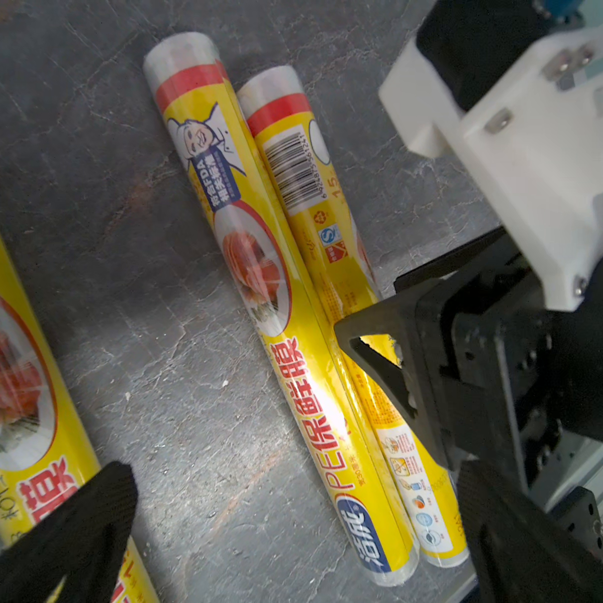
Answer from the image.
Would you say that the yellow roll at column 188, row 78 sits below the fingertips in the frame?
No.
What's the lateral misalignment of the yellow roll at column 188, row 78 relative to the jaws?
The lateral move that lines the hand up with the yellow roll at column 188, row 78 is 4.9 cm left.
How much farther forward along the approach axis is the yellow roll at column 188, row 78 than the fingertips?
The remaining forward travel before the fingers are even with the yellow roll at column 188, row 78 is 12.5 cm.
